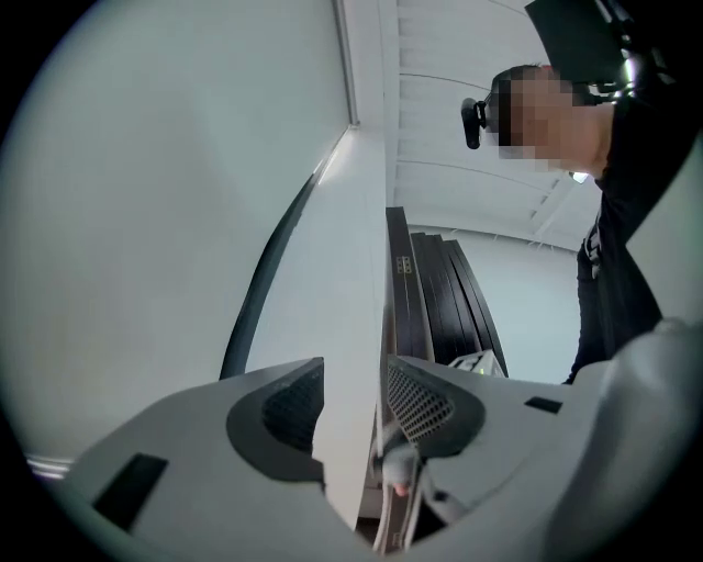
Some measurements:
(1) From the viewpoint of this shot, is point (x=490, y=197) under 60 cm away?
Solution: no
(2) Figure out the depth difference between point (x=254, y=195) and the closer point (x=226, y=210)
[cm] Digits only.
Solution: 5.8
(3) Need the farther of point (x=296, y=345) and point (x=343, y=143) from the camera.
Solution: point (x=343, y=143)
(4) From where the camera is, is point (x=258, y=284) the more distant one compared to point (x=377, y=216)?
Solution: no
